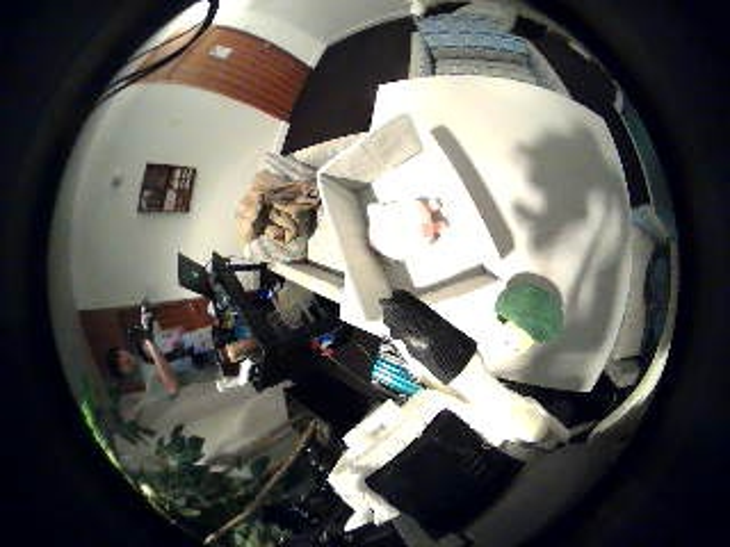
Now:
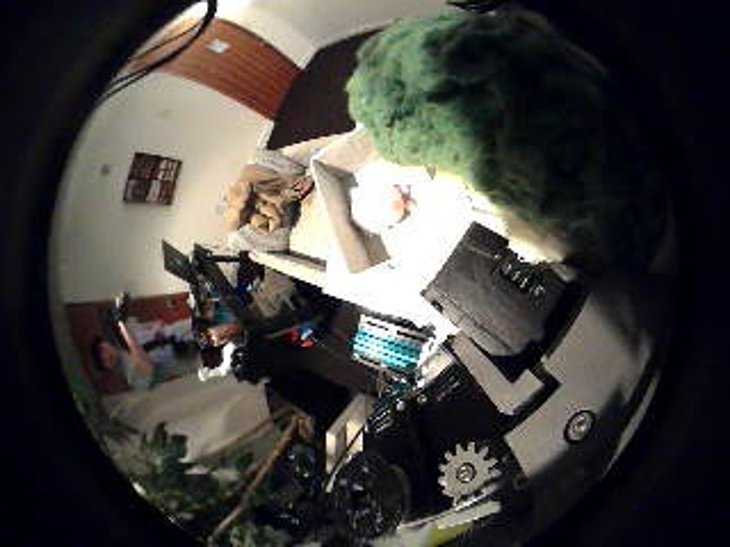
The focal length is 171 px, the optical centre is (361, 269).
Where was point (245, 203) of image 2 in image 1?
[258, 215]
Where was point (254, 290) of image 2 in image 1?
[274, 297]
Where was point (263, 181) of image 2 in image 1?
[276, 189]
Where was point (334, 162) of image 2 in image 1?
[345, 174]
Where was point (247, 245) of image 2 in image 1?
[264, 255]
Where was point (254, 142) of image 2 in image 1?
[270, 144]
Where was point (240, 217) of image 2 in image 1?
[254, 229]
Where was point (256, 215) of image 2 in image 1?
[270, 226]
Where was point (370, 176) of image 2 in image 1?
[391, 187]
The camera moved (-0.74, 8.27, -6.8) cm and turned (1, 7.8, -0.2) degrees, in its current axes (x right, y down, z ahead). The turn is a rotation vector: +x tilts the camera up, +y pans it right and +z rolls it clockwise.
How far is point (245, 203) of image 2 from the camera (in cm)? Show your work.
In image 1: (258, 215)
Lens distortion: too large to triangulate
Depth ≈ 74.9 cm
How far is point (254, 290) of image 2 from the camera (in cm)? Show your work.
In image 1: (274, 297)
Lens distortion: too large to triangulate
Depth ≈ 139.2 cm
